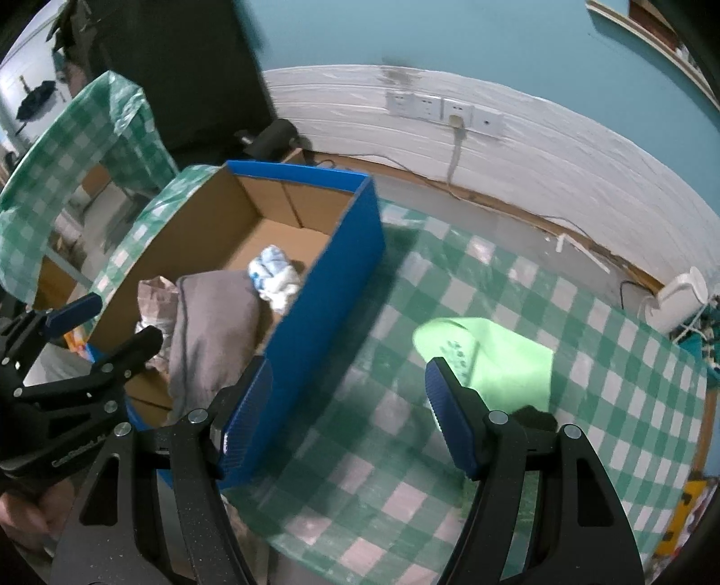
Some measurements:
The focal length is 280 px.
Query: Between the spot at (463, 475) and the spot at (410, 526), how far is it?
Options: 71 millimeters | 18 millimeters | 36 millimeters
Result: 71 millimeters
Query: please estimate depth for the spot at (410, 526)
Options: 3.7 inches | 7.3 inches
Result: 7.3 inches
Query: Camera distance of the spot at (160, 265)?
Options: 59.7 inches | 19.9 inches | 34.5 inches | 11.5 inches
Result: 11.5 inches
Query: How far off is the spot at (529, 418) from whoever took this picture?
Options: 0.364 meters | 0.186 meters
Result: 0.186 meters
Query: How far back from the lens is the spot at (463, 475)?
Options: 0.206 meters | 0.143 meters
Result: 0.206 meters
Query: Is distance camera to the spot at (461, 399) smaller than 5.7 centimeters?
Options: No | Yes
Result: No
